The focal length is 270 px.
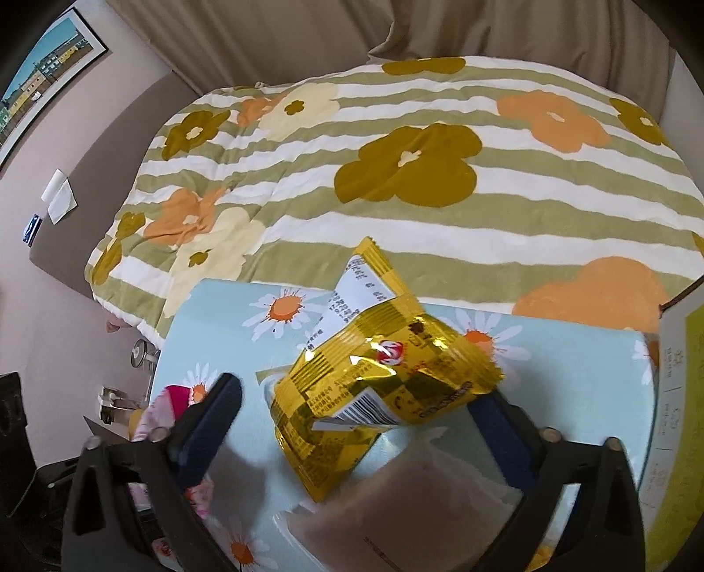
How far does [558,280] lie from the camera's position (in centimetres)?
29.2

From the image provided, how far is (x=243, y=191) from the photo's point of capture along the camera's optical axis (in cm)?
59.5

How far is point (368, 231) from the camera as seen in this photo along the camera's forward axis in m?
0.42

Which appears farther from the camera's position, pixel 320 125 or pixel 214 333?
pixel 320 125

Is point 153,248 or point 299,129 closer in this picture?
point 153,248

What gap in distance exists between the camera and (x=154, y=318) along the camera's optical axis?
505 millimetres

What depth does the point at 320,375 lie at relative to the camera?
0.11m

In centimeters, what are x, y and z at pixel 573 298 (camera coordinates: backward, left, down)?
(-27.3, -29.5, -0.4)

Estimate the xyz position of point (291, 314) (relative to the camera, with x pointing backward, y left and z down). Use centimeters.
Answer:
(-18.2, 4.2, 0.9)

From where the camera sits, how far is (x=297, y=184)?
1.731 feet

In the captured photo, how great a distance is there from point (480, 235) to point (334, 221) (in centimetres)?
23.8

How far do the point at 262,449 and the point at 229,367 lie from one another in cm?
6.5

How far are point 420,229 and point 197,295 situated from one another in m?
0.32

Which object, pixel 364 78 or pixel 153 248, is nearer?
pixel 153 248

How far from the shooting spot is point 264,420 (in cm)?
15.7

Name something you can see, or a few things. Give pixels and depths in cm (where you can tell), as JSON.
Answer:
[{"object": "striped floral quilt", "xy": [396, 176], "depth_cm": 45.7}, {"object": "gold snack bag", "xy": [373, 387], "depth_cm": 9.3}, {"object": "yellow-green box", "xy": [678, 417]}]

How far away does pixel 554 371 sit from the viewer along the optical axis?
11.7 cm

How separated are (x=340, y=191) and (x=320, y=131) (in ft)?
0.90
